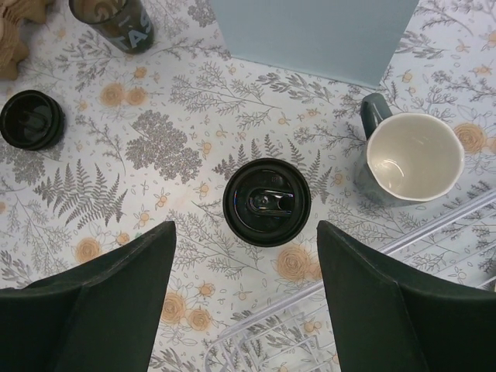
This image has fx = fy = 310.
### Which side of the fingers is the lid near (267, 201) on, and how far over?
right by 2.0cm

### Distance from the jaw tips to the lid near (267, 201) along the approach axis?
10.0cm

